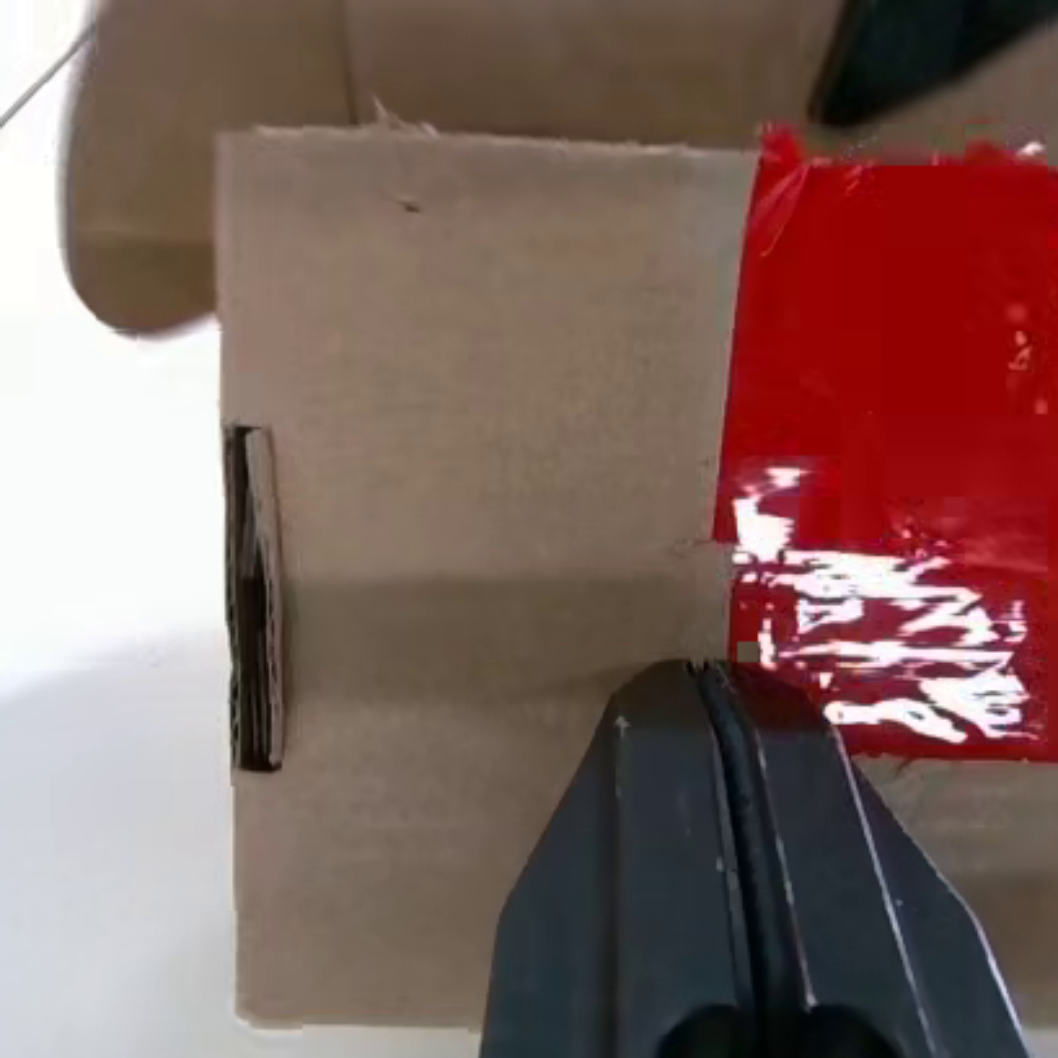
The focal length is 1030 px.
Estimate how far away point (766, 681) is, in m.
0.09
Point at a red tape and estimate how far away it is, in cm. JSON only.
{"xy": [963, 337], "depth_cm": 9.7}
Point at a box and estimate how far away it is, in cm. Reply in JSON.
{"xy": [459, 373], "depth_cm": 9.5}
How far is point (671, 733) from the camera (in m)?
0.08
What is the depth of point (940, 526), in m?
0.10
